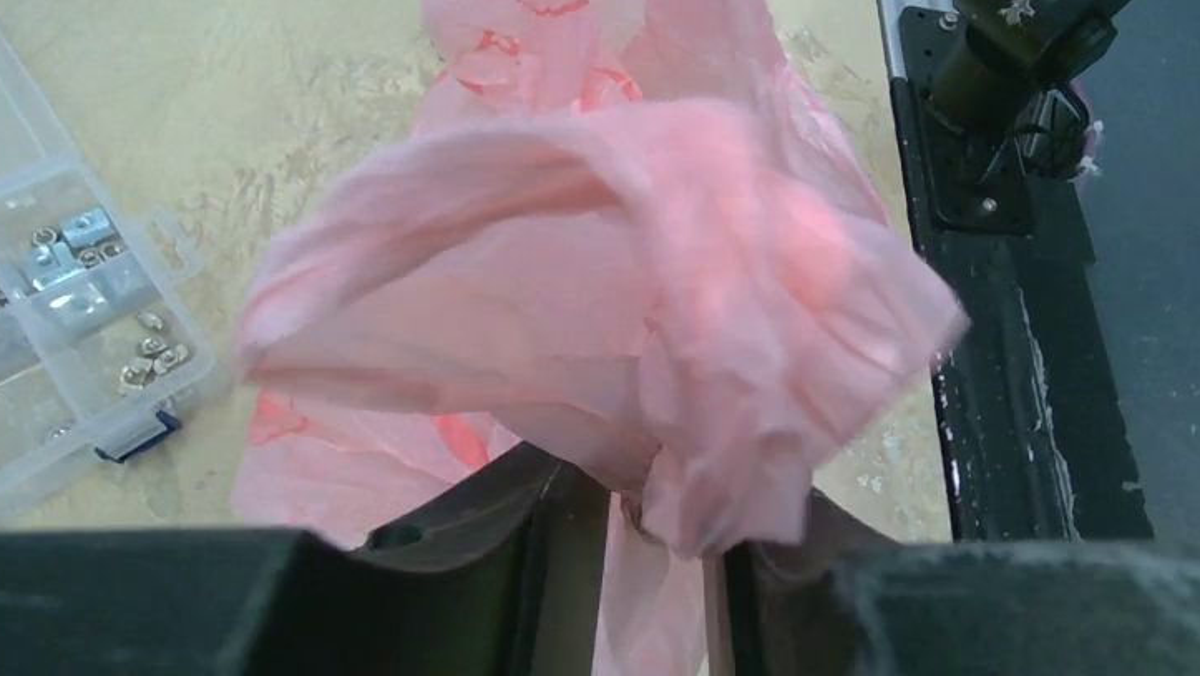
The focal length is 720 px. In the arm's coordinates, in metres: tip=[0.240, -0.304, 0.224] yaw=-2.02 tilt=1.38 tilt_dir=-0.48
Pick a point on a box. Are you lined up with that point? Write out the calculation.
Box: at (98, 364)
Going straight down, the gripper lands at: (604, 566)
Gap right in the image ≈ -0.235 m
Gap up in the image ≈ 0.079 m
Image right, in the arm's axes = (cos(yaw), sin(yaw)) = (cos(-2.02), sin(-2.02)) = (-0.434, -0.901)
Image up, in the arm's axes = (-sin(yaw), cos(yaw)) = (0.901, -0.434)
Move = gap right · image right + gap up · image up = -0.235 · (-0.434, -0.901) + 0.079 · (0.901, -0.434) = (0.173, 0.177) m
Target = tip + move = (0.240, -0.304) + (0.173, 0.177) = (0.413, -0.127) m
Length of the move = √(0.173² + 0.177²) = 0.248 m
Lined up (within 0.02 m)? 0.248 ≥ 0.02, so no
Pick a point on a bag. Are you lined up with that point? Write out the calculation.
Bag: at (430, 351)
Going straight down, the gripper lands at: (604, 566)
Gap right in the image ≈ -0.033 m
Gap up in the image ≈ -0.017 m, ignoring height (the point only appears above the landing spot because of the viewpoint)
Image right, in the arm's axes = (cos(yaw), sin(yaw)) = (cos(-2.02), sin(-2.02)) = (-0.434, -0.901)
Image up, in the arm's axes = (-sin(yaw), cos(yaw)) = (0.901, -0.434)
Move = gap right · image right + gap up · image up = -0.033 · (-0.434, -0.901) + (-0.017) · (0.901, -0.434) = (-0.001, 0.037) m
Target = tip + move = (0.240, -0.304) + (-0.001, 0.037) = (0.239, -0.267) m
Length of the move = √((-0.001)² + 0.037²) = 0.037 m
Lined up (within 0.02 m)? 0.037 ≥ 0.02, so no
